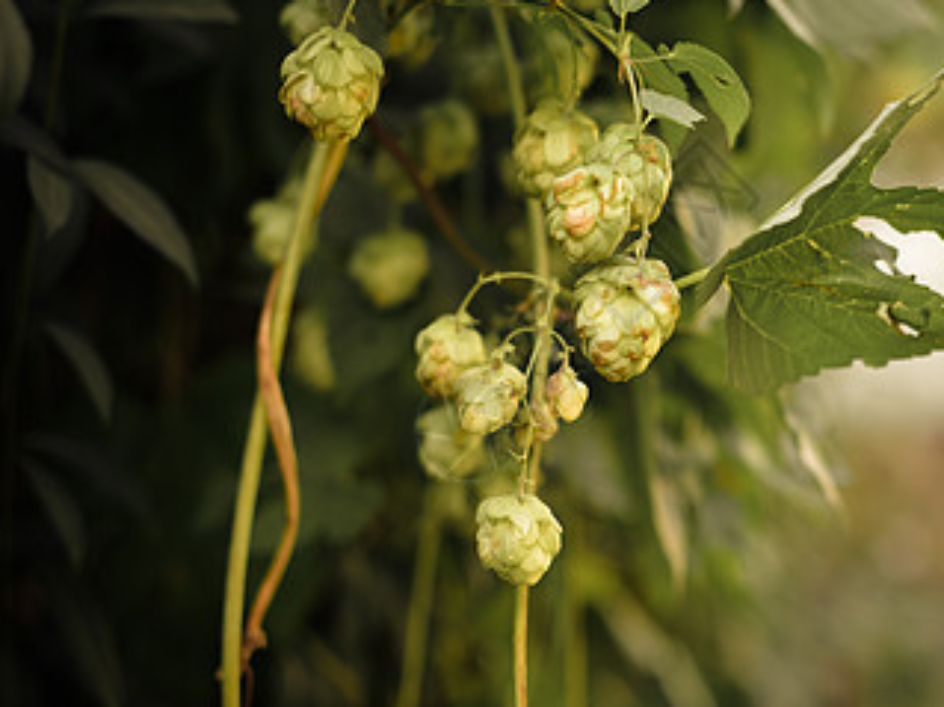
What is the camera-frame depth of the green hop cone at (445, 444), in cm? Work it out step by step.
Edges: (449, 406), (449, 482)
True span parallel to the image plane ~ 2.9 cm
Span in the image = 482 - 406 = 76 px
Focal length ~ 1000 px
Depth = focal length * true span / span in the image = 1000 * 2.9 / 76 = 38.2 cm
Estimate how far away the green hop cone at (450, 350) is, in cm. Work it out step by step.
Edges: (417, 381), (475, 322)
True span parallel to the image plane ~ 2.7 cm
Span in the image = sqrt((475 - 417)**2 + (381 - 322)**2) = 83 px
Depth = focal length * true span / span in the image = 1000 * 2.7 / 83 = 32.5 cm
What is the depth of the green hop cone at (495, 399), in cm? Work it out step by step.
Edges: (491, 362), (491, 434)
True span parallel to the image plane ~ 2.1 cm
Span in the image = 434 - 362 = 72 px
Depth = focal length * true span / span in the image = 1000 * 2.1 / 72 = 29.2 cm
